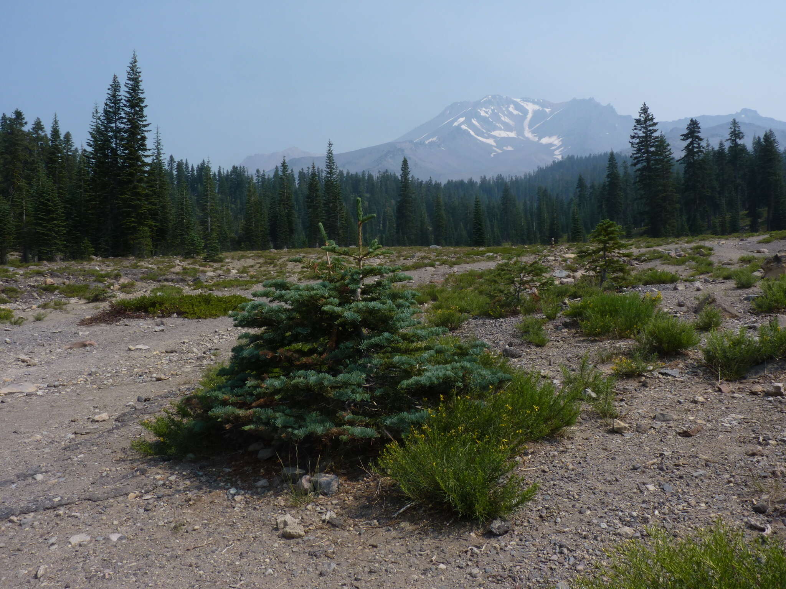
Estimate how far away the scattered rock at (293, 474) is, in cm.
431.2
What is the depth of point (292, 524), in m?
3.49
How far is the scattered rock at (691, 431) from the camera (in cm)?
430.1
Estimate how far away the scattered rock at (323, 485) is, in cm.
407.8
